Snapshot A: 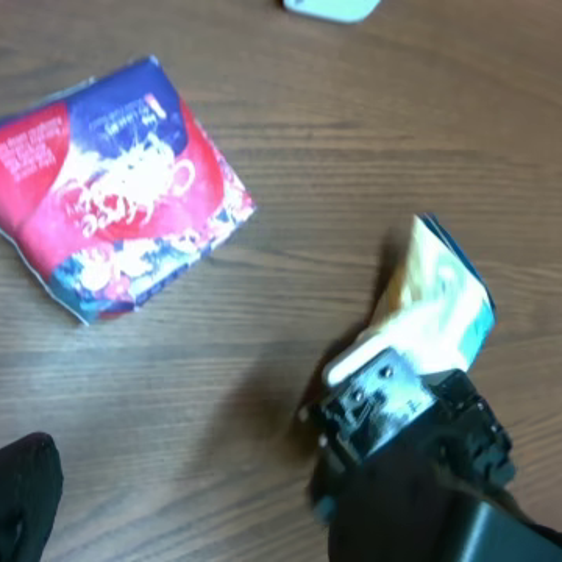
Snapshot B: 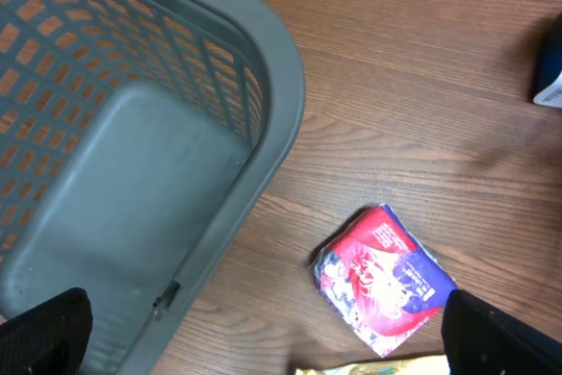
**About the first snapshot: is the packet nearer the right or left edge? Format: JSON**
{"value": "left"}

